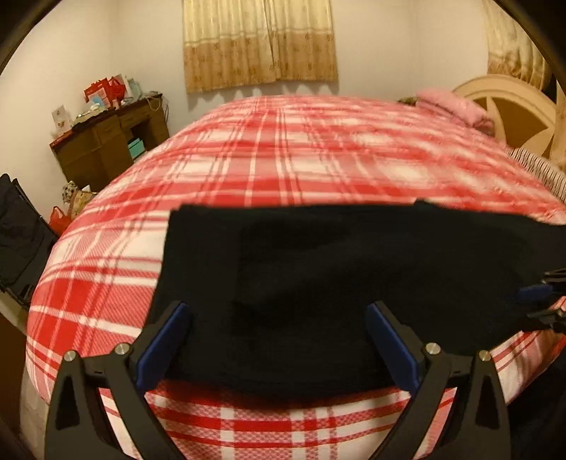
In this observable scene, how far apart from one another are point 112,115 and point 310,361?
1.91m

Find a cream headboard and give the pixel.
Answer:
(513, 113)

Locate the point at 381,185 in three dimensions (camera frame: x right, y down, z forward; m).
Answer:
(0.141, -0.075, 0.261)

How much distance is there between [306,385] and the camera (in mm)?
88

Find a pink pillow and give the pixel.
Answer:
(456, 106)

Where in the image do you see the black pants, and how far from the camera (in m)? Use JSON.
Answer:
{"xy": [318, 276], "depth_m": 0.133}

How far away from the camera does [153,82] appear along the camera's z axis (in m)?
1.61

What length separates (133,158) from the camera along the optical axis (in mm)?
1516

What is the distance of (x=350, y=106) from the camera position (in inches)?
30.52

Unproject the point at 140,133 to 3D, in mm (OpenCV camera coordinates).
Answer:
(-1364, -1085, 1660)

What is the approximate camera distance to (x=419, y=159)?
0.33m

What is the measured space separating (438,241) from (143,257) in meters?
0.26

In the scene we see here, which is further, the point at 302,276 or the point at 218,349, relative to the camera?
the point at 302,276

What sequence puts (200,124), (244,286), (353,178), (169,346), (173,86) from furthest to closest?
(173,86) > (200,124) > (353,178) > (244,286) > (169,346)

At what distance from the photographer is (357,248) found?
0.503 feet

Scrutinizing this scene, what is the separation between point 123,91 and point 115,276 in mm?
2447

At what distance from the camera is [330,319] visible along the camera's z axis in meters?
0.12

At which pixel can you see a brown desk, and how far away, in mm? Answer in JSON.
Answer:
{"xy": [106, 145], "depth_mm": 1096}

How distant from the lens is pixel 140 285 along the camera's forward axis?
13.8 centimetres

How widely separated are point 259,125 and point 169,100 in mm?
2153

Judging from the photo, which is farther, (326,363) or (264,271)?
(264,271)
